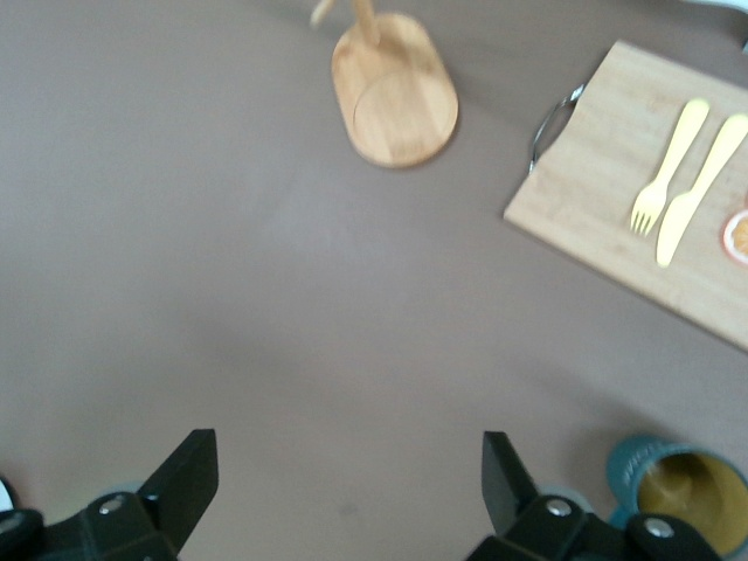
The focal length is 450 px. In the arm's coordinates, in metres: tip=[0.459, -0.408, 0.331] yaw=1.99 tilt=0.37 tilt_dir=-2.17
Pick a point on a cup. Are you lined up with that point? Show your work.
Cup: at (685, 486)
Spot straight below the gripper: (432, 411)
Error right in the image ~ 0.222 m
Error up in the image ~ -0.064 m
Image right, in the arm's axes = (cos(yaw), sin(yaw)) = (cos(1.99), sin(1.99)) = (-0.407, 0.913)
Image up, in the arm's axes = (-sin(yaw), cos(yaw)) = (-0.913, -0.407)
Move = error right * image right + error up * image up = 0.222 * (-0.407, 0.913) + (-0.064) * (-0.913, -0.407) = (-0.032, 0.229) m
Goal = tip + move = (0.459, -0.408) + (-0.032, 0.229) = (0.427, -0.179) m
Length of the move = sqrt((-0.032)**2 + 0.229**2) = 0.231 m
Lined up (within 0.02 m)? 0.231 >= 0.02, so no
